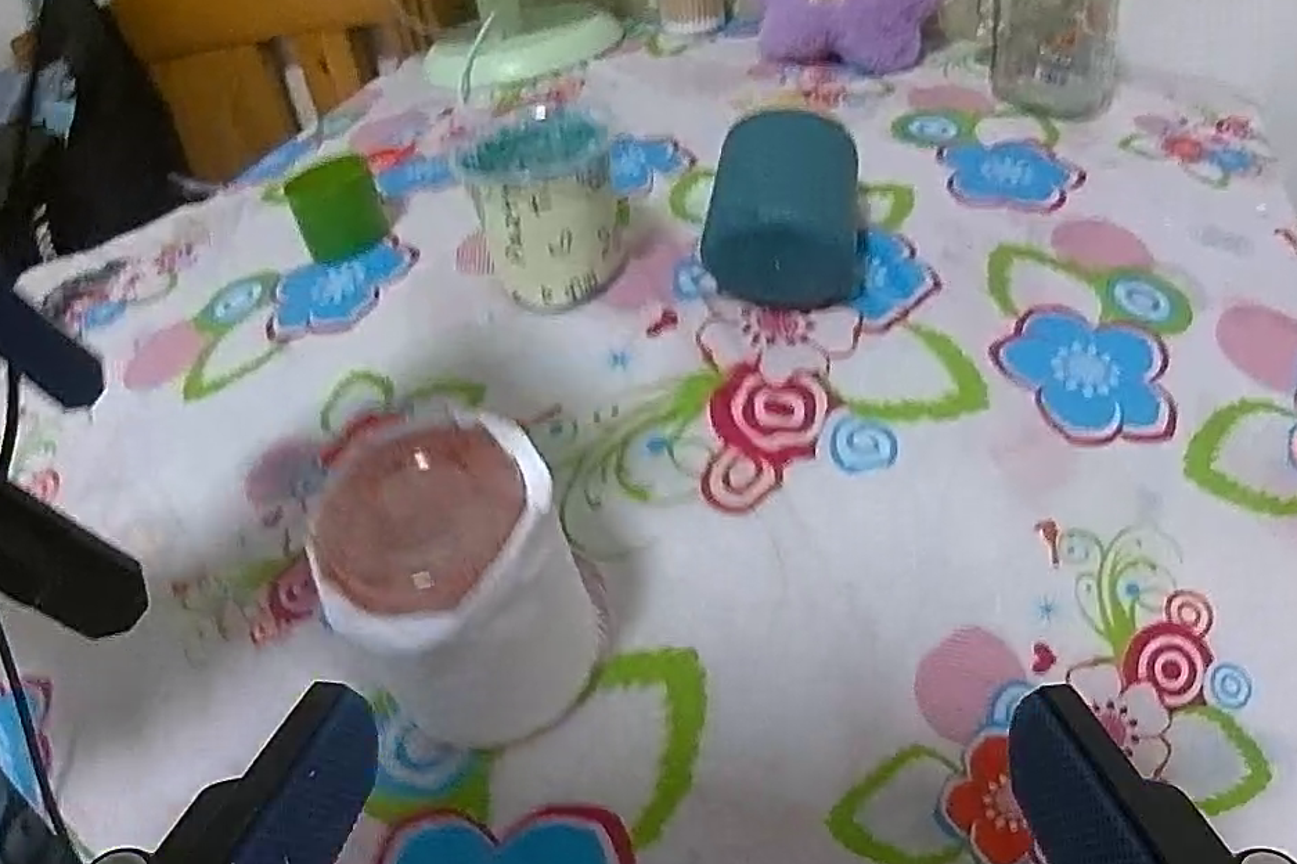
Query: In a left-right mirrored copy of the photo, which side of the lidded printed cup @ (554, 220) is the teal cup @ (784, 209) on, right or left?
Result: left
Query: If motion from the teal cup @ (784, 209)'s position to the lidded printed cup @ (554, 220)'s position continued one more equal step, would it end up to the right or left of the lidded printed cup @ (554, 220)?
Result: left
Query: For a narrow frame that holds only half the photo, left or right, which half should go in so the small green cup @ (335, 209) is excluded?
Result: right
